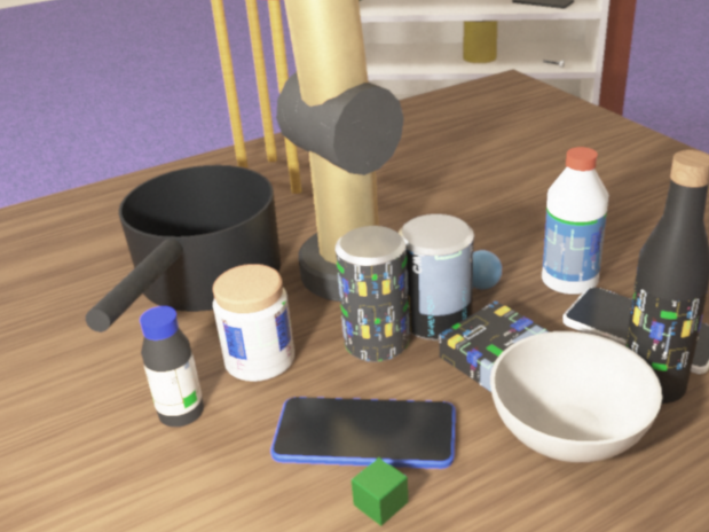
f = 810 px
Q1. ok so the cube at (379, 491) and pixel (392, 124), which one is further away from the camera in this shot
A1. Pixel (392, 124)

Q2. how far apart pixel (133, 195) and pixel (435, 384)
I need it in metres.
A2. About 0.418 m

Q3. Tell me which of the ball at (486, 270) and the bottle at (674, 279) is more distant from the lens.
A3. The ball

